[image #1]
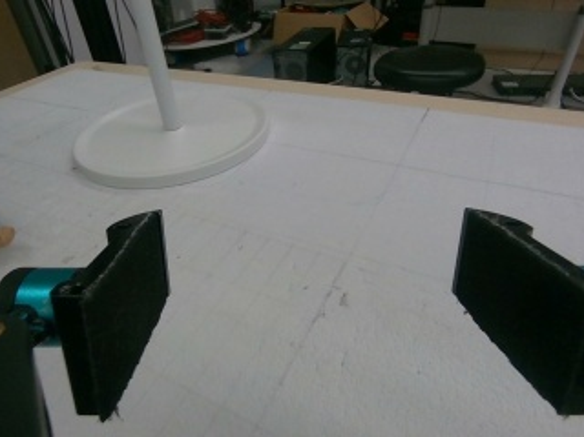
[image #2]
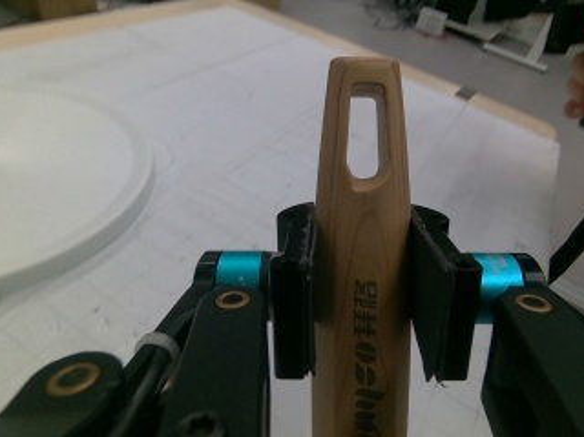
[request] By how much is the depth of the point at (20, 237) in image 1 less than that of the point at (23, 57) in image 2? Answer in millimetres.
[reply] 75
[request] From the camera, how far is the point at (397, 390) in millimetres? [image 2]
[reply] 81
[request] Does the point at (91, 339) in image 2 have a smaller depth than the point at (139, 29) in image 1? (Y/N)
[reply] Y.
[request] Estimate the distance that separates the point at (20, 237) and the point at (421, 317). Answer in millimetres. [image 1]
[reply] 304
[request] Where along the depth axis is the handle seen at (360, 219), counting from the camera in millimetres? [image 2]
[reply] 76
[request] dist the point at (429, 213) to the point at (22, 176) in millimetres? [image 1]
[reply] 386
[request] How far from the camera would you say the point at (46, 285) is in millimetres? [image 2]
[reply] 211
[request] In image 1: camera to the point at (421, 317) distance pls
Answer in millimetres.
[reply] 230
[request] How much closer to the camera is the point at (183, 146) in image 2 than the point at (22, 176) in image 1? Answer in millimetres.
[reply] 65
